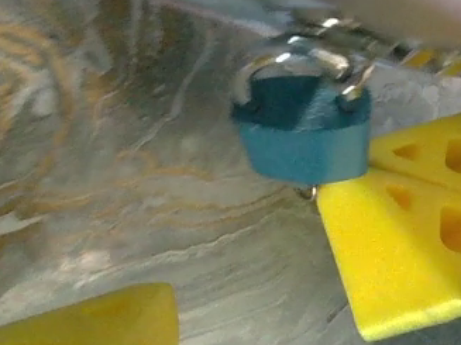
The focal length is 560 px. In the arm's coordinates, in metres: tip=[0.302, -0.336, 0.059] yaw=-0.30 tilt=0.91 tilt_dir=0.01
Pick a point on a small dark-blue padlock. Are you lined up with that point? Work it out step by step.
Small dark-blue padlock: pixel (305, 131)
Spot straight below the gripper: (167, 242)
Offset right in the image ~ 0.009 m
Offset up in the image ~ 0.028 m
Image right, in the arm's axes = (cos(yaw), sin(yaw)) = (cos(-0.30), sin(-0.30)) = (0.955, -0.296)
Image up, in the arm's axes = (-sin(yaw), cos(yaw)) = (0.296, 0.955)
Move = offset right * image right + offset up * image up = 0.009 * (0.955, -0.296) + 0.028 * (0.296, 0.955) = (0.017, 0.024) m
Target = tip + move = (0.302, -0.336) + (0.017, 0.024) = (0.319, -0.312) m
Distance to move = sqrt(0.017**2 + 0.024**2) = 0.029 m
Lined up (within 0.02 m)? 0.029 >= 0.02, so no
